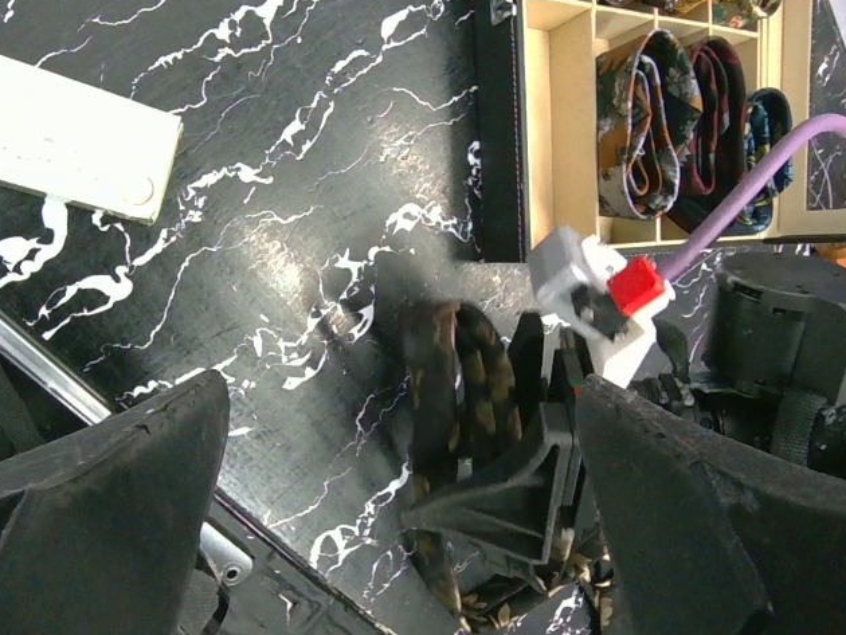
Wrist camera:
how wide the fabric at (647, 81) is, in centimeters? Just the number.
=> 6.4
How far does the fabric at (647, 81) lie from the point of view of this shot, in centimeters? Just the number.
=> 37.9
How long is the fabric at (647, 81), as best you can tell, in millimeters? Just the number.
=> 118
